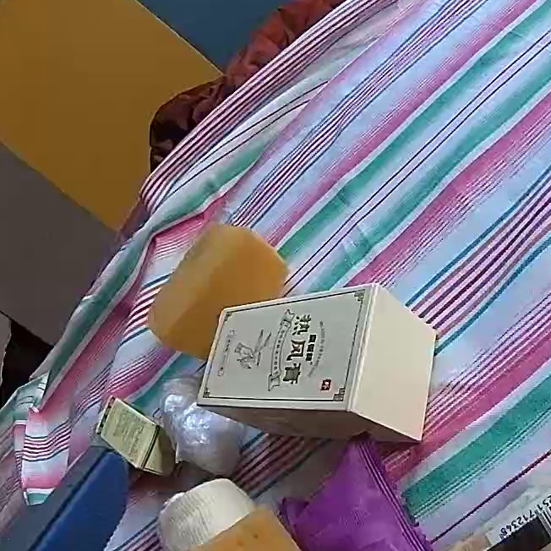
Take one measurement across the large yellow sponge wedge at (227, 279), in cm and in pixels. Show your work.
Physical size ≈ 8.0 cm
Edge pixels: (174, 349), (260, 237)
Size in pixels = √((260 − 174)² + (349 − 237)²) = 141 px
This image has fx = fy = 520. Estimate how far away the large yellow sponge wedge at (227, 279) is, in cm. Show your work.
Depth = focal length × physical size ÷ size in pixels = 520 × 8.0 ÷ 141 = 29.5 cm
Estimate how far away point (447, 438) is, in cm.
20.2
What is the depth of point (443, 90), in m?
0.295
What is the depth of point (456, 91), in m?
0.288
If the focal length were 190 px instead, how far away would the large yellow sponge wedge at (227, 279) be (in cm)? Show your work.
Depth = focal length × physical size ÷ size in pixels = 190 × 8.0 ÷ 141 = 10.8 cm
